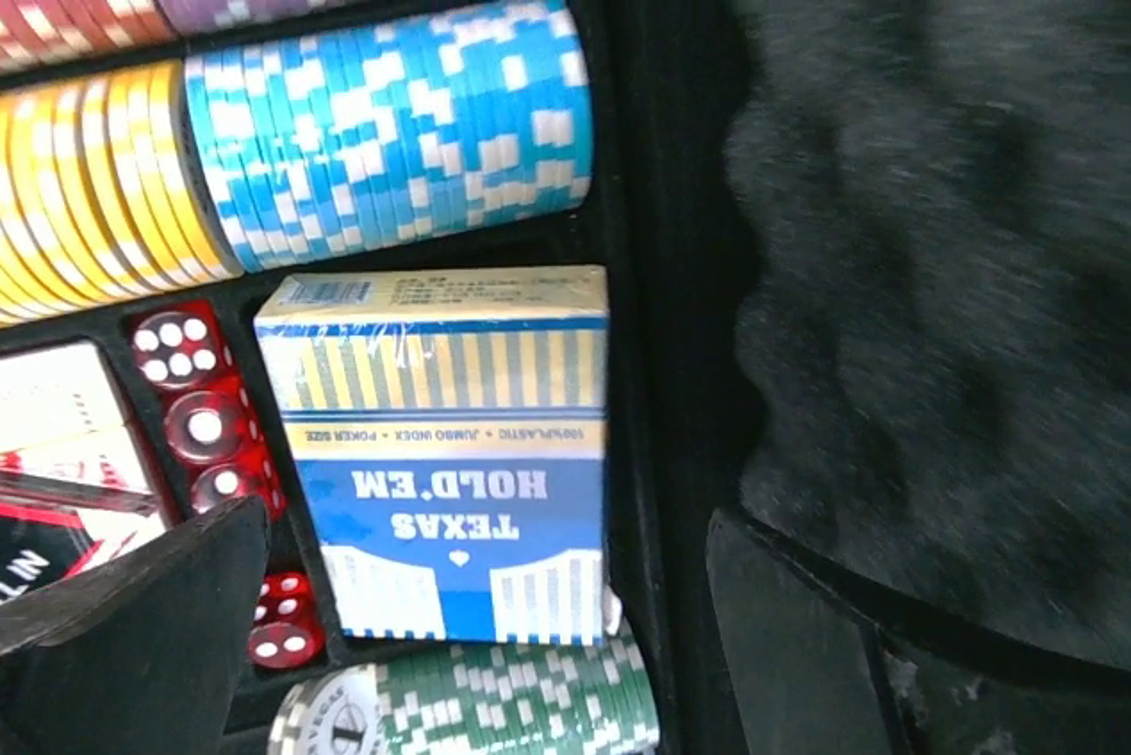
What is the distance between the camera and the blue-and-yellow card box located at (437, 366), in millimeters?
The distance from the camera to the blue-and-yellow card box located at (437, 366) is 148 millimeters.
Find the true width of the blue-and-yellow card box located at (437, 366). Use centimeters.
The breadth of the blue-and-yellow card box located at (437, 366) is about 6.5 centimeters.
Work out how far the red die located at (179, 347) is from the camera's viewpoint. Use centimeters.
The camera sees the red die located at (179, 347) at a depth of 16.0 centimeters.
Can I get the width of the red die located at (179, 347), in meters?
The width of the red die located at (179, 347) is 0.017 meters.
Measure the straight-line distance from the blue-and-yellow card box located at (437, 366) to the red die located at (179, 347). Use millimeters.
The segment joining the blue-and-yellow card box located at (437, 366) and the red die located at (179, 347) has a length of 56 millimeters.
